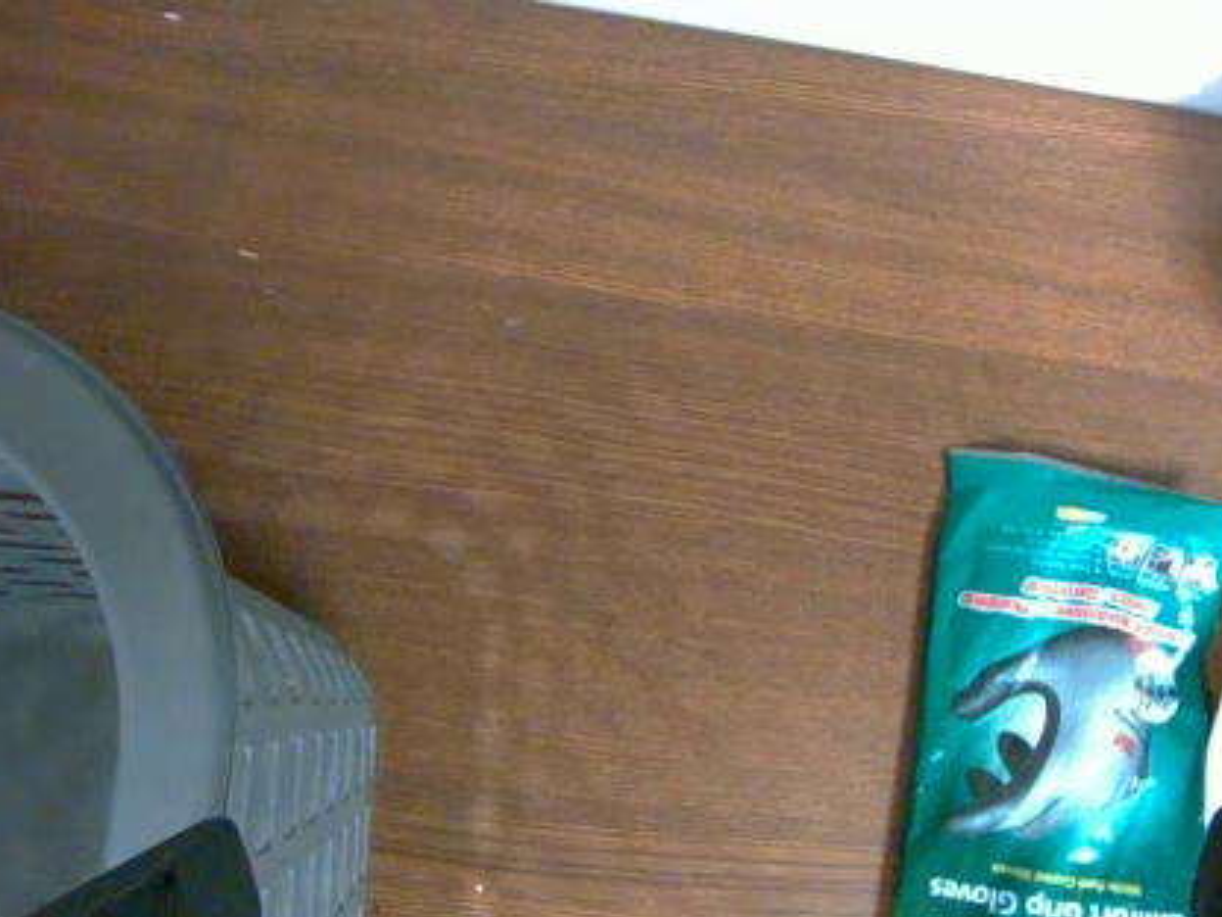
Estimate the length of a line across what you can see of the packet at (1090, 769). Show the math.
True size ≈ 12.4 cm
Edge pixels: (922, 751), (1199, 782)
Size in pixels = √((1199 − 922)² + (782 − 751)²) = 279 px
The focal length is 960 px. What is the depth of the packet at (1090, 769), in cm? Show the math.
Depth = focal length × true size / size in pixels = 960 × 12.4 / 279 = 42.7 cm
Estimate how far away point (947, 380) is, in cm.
46.7
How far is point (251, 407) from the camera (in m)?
0.44
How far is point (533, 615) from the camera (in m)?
0.43
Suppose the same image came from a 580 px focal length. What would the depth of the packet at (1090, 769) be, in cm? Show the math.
Depth = focal length × true size / size in pixels = 580 × 12.4 / 279 = 25.8 cm
